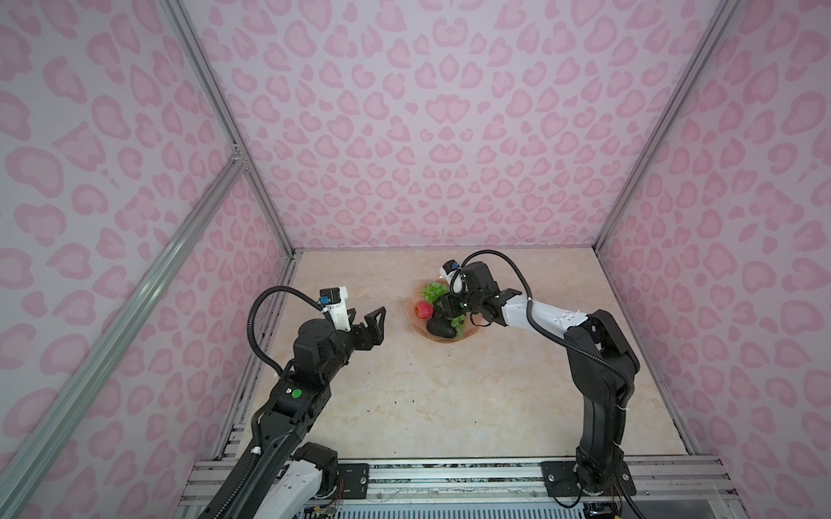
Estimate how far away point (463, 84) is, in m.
0.842
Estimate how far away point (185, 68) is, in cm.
75.2
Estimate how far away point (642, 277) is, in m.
1.039
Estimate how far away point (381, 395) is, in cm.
88.5
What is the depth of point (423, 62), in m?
0.810
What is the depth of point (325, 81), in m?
0.836
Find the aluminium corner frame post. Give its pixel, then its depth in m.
(183, 26), 0.713 m
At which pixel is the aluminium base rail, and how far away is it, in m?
(351, 488), 0.736 m
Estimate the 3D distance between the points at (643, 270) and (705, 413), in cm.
42.7
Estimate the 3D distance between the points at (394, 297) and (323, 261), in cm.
32.9
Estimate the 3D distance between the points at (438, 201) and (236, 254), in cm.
65.1
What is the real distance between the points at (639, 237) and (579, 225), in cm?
19.9
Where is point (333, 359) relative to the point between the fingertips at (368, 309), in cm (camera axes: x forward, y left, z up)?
-17.4, 3.1, -7.0
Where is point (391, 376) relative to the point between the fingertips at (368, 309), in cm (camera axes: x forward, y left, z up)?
16.9, -3.3, -20.5
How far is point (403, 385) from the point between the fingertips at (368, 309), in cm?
27.9
